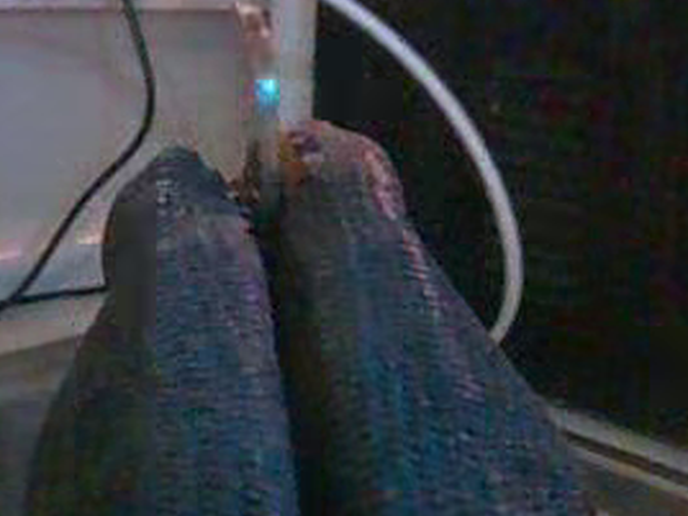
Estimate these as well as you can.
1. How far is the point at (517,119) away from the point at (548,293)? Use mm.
94 mm
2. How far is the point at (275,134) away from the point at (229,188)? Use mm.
7 mm
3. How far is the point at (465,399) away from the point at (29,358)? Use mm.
566 mm
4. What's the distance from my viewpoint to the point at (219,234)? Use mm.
Roughly 77 mm from the viewpoint.
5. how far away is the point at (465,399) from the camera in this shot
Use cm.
Around 6.8 cm.
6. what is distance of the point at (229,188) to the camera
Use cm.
9.3 cm or so.
